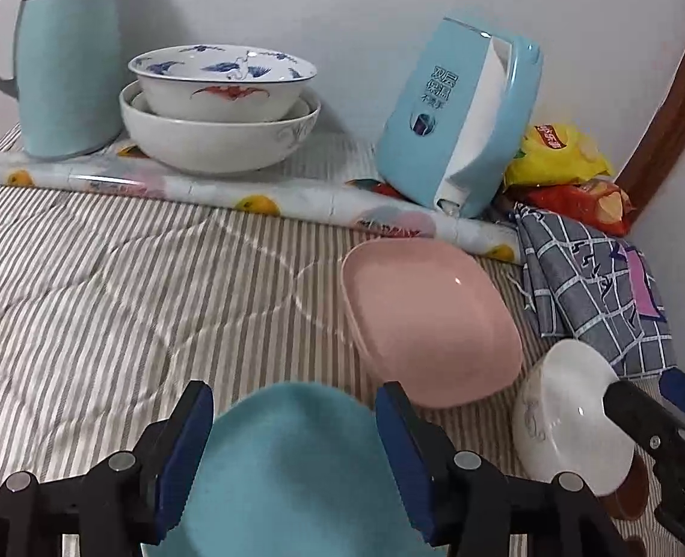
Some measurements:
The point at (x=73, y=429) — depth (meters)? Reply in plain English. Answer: From the lens, the point at (x=73, y=429) is about 0.162m away.
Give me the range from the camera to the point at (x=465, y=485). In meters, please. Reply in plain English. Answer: From the lens, the point at (x=465, y=485) is about 0.070m away.
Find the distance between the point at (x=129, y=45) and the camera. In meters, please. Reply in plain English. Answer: Relative to the camera, the point at (x=129, y=45) sits at a depth of 0.327m.
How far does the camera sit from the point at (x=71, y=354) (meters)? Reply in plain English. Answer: The point at (x=71, y=354) is at a depth of 0.191m.
